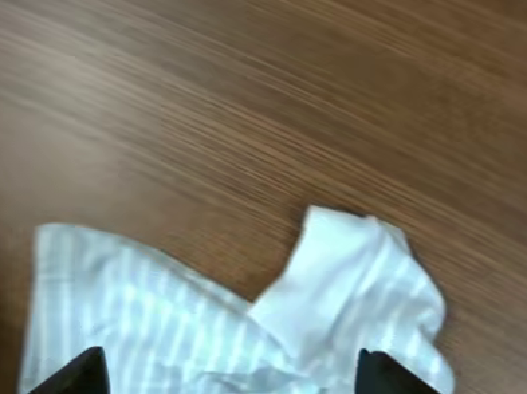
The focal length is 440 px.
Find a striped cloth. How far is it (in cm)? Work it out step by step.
Position in the image: (233, 367)
Edges: (25, 348), (442, 320)
Size in pixels = sqrt((442 - 25)**2 + (348 - 320)**2) = 418 px
Physical size ~ 20.6 cm
Depth = focal length * physical size / size in pixels = 440 * 20.6 / 418 = 21.7 cm
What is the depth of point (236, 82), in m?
0.216
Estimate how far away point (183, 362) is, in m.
0.213
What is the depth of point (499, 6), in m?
0.204
